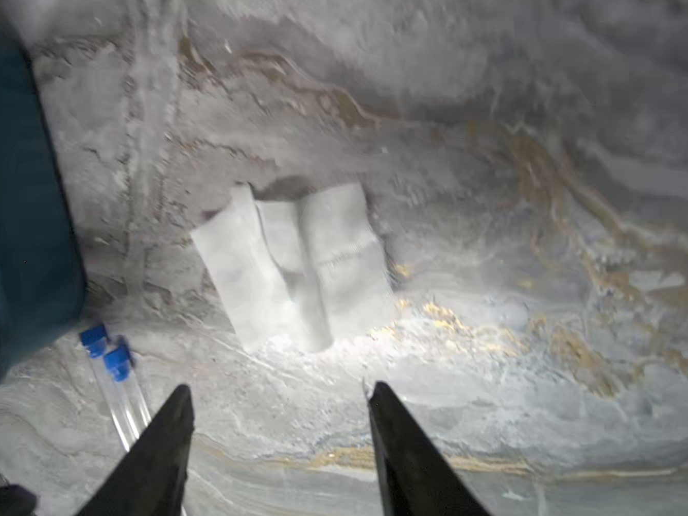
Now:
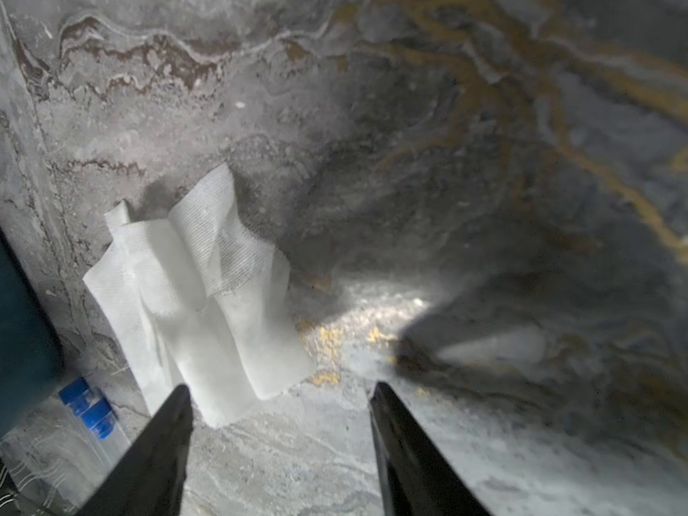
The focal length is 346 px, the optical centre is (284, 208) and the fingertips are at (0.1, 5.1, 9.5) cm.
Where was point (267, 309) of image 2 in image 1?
[359, 280]
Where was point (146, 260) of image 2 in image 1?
[285, 228]
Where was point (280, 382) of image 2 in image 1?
[352, 331]
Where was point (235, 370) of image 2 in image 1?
[324, 319]
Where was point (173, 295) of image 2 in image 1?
[299, 257]
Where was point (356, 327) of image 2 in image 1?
[418, 300]
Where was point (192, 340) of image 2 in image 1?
[304, 291]
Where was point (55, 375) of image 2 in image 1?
[71, 320]
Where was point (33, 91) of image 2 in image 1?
[184, 78]
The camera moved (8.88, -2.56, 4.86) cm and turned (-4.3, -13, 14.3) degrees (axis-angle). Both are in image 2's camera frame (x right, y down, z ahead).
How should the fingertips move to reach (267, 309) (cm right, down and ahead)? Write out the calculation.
Same point in image 1: (359, 280)
Lens distortion: small
Without the rotation = (359, 280) rotated by (4.3, 13, -14.3) degrees = (459, 226)
Shift in x = 459 - 267 = 192 px
Pixels from centre = 459 - 284 = 175 px
Depth = (focal length * move right - pixels from centre * move ahead) / shift = (346 * 8.88 - 175 * 4.86) / 192 = (3072.48 - 850.5) / 192 = 2221.98 / 192 = 11.6 cm
Right of the camera ~ -0.5 cm
Down from the camera ~ 3.1 cm
Offset = (right, down, depth) - fingertips = (-0.5, 3.1, 11.6) - (0.1, 5.1, 9.5) = (-0.6, -2.0, 2.1) cm
Is that point where the fingertips would close? no
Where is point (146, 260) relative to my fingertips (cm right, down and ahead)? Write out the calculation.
Same point in image 1: (285, 228)
Lens distortion: small
Without the rotation = (285, 228) rotated by (4.3, 13, -14.3) degrees = (366, 192)
Shift in x = 366 - 146 = 220 px
Pixels from centre = 366 - 284 = 82 px
Depth = (focal length * move right - pixels from centre * move ahead) / shift = (346 * 8.88 - 82 * 4.86) / 220 = (3072.48 - 398.52) / 220 = 2673.96 / 220 = 12.2 cm
Right of the camera = (x - centre x) * depth / focal length = (146 - 284) * 12.2 / 346 = -4.9 cm
Down from the camera = (y - centre y) * depth / focal length = (260 - 208) * 12.2 / 346 = 1.8 cm
Offset = (right, down, depth) - fingertips = (-4.9, 1.8, 12.2) - (0.1, 5.1, 9.5) = (-5.0, -3.3, 2.7) cm
Is that point where the fingertips would close? no
